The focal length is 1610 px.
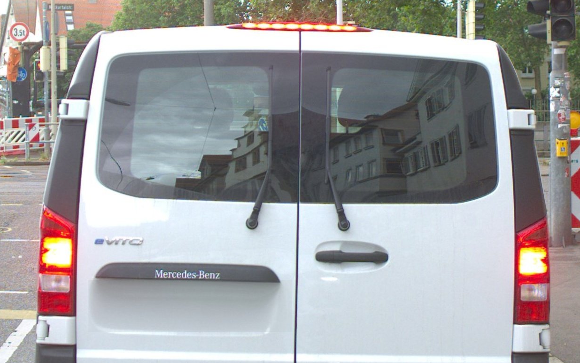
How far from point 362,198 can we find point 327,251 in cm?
21

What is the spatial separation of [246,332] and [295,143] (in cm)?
65

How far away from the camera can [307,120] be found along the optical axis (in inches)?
215

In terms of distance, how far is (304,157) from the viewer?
5425 millimetres

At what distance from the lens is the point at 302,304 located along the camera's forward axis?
546cm

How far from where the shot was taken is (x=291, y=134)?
216 inches

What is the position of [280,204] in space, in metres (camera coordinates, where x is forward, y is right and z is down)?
(5.43, -0.03, 0.08)

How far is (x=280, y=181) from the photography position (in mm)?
5397

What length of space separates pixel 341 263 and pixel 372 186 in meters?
0.29

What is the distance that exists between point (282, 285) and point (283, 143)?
1.56 ft

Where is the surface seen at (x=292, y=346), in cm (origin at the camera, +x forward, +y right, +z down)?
(546, 1, 55)

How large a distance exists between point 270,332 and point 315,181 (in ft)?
1.74

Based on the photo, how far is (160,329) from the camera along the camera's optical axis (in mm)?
5424

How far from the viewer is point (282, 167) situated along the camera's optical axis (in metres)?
5.44

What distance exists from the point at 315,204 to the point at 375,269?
295 mm

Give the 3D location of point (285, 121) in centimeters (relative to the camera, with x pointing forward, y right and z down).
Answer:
(551, -1, -21)

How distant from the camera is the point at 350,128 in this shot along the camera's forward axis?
18.0ft

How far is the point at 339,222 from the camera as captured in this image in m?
5.44
